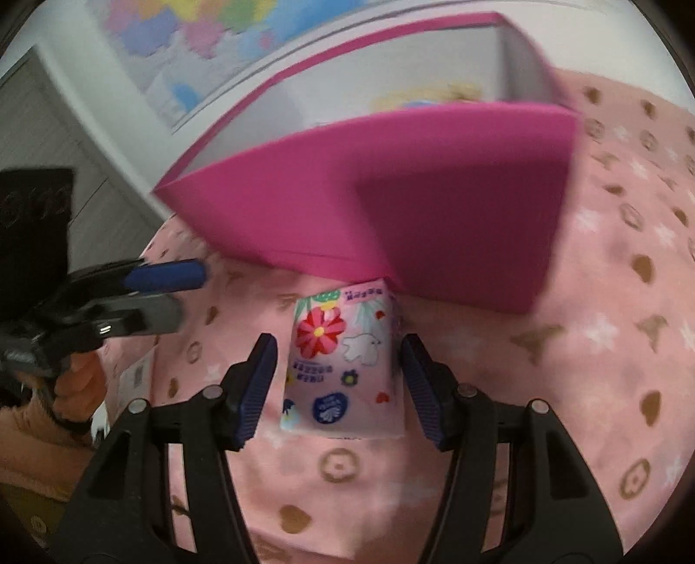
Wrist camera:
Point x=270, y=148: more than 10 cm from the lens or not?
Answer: No
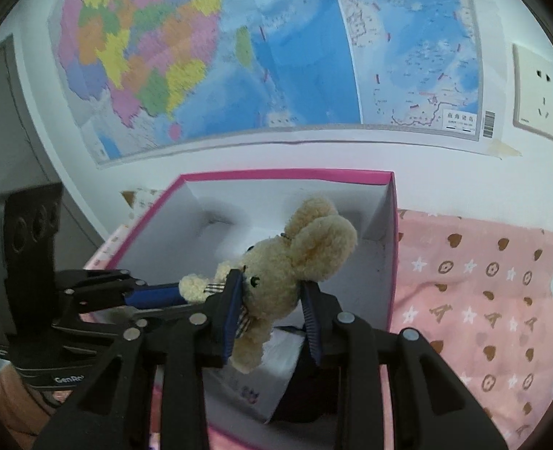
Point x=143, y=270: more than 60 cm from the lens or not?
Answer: No
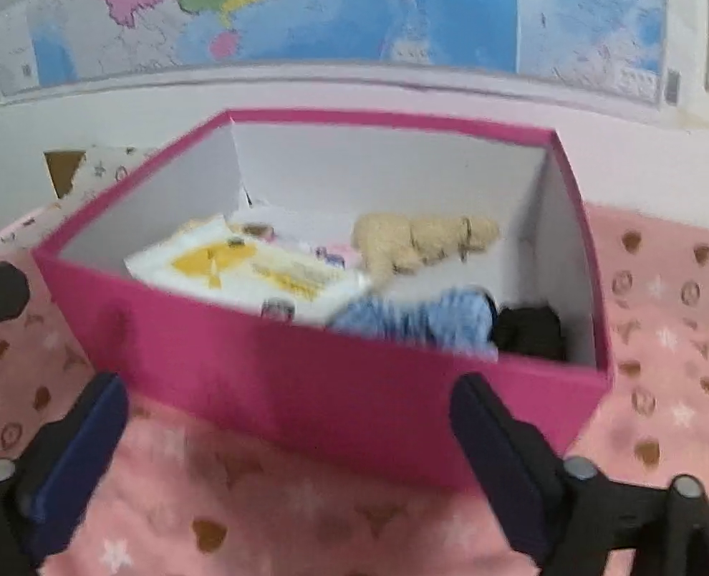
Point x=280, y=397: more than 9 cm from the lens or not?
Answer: Yes
